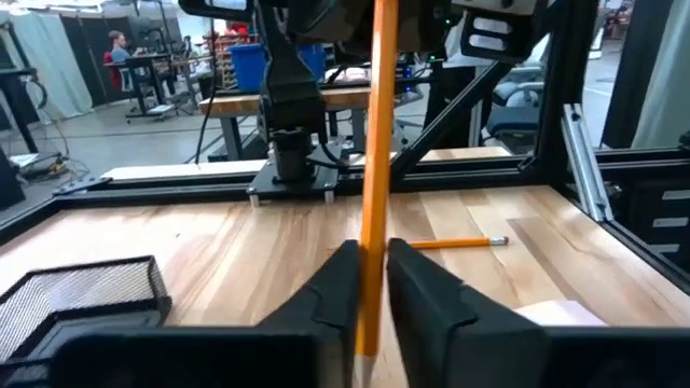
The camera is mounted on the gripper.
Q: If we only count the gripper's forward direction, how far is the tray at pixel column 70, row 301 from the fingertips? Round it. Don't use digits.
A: six inches
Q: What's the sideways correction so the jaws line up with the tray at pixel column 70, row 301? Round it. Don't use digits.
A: ten inches left
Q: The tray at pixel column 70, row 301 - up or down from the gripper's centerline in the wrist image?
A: down
